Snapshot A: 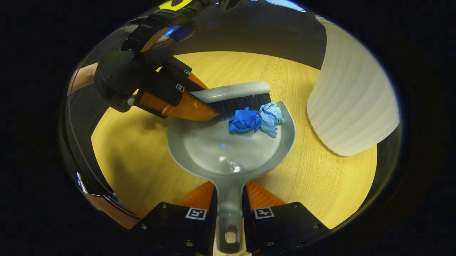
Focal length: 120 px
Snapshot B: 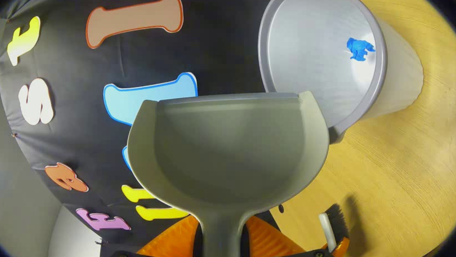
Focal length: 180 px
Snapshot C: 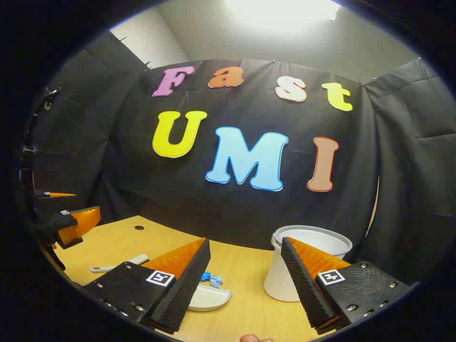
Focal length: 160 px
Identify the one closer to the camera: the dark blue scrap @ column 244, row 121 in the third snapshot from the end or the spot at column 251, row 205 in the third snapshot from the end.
The spot at column 251, row 205 in the third snapshot from the end.
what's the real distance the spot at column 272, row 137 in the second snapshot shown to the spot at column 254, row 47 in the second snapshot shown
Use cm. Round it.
35 centimeters.
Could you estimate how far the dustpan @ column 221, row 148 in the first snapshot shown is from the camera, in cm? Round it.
18 centimeters.
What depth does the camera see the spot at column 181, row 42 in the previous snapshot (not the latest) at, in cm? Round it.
38 centimeters.
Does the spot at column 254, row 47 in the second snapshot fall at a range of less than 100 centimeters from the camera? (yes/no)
Yes.
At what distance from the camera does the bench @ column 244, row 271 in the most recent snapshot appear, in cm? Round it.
44 centimeters.
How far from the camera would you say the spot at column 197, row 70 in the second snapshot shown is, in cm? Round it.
42 centimeters.
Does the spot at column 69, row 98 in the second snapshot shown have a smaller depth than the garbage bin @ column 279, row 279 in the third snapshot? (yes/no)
No.
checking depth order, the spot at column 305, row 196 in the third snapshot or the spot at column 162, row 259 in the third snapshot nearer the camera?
The spot at column 162, row 259 in the third snapshot.
